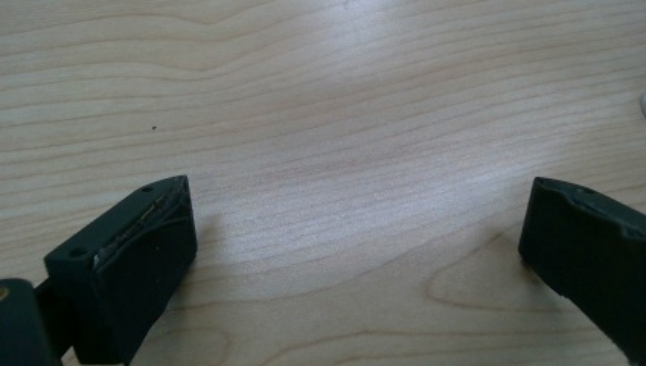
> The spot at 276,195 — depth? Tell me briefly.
The spot at 276,195 is at a depth of 10.4 centimeters.
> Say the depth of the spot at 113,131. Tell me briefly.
The spot at 113,131 lies at roughly 11.4 centimeters from the camera.
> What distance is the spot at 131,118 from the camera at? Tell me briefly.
The range from the camera to the spot at 131,118 is 11.6 centimeters.
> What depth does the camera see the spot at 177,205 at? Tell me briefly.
The spot at 177,205 has a depth from the camera of 7.7 centimeters.
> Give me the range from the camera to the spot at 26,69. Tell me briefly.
From the viewpoint of this photo, the spot at 26,69 is 12.5 centimeters away.
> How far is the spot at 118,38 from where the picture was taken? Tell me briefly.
Looking through the camera, the spot at 118,38 is about 13.1 centimeters away.
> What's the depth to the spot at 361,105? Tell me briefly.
From the lens, the spot at 361,105 is about 11.7 centimeters away.
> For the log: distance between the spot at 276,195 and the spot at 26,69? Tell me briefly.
Between the spot at 276,195 and the spot at 26,69, the distance is 11.2 centimeters.
